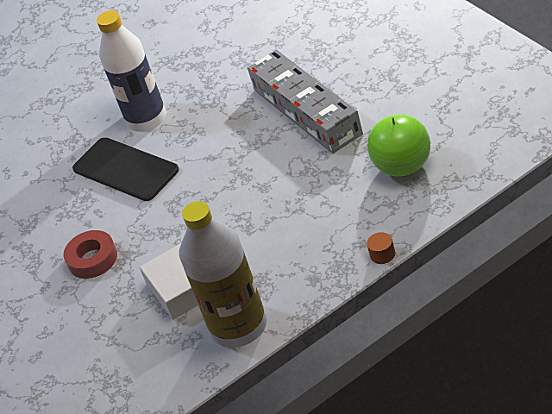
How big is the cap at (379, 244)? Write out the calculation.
Physical size ≈ 3.5 cm
Opposite edges: (377, 233), (384, 262)
Size in the image = √((384 − 377)² + (262 − 233)²) = 30 px
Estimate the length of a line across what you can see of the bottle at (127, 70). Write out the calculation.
Physical size ≈ 5.5 cm
Opposite edges: (108, 78), (147, 62)
Size in the image = √((147 − 108)² + (78 − 62)²) = 42 px
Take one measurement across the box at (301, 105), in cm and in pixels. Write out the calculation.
Physical size ≈ 6.1 cm
Opposite edges: (290, 119), (319, 83)
Size in the image = √((319 − 290)² + (119 − 83)²) = 46 px
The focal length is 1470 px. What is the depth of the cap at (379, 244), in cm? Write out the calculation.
Depth = focal length × physical size / size in the image = 1470 × 3.5 / 30 = 171.5 cm
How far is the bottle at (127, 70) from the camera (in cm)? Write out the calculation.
Depth = focal length × physical size / size in the image = 1470 × 5.5 / 42 = 192.5 cm
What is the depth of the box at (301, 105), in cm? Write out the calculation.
Depth = focal length × physical size / size in the image = 1470 × 6.1 / 46 = 194.9 cm
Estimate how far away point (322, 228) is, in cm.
178.5
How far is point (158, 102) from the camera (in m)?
1.977
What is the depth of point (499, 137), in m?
1.827
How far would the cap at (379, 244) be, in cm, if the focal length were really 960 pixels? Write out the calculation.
Depth = focal length × physical size / size in the image = 960 × 3.5 / 30 = 112.0 cm
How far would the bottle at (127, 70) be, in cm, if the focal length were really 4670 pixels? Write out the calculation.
Depth = focal length × physical size / size in the image = 4670 × 5.5 / 42 = 611.5 cm
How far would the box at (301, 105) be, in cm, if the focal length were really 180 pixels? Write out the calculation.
Depth = focal length × physical size / size in the image = 180 × 6.1 / 46 = 23.9 cm
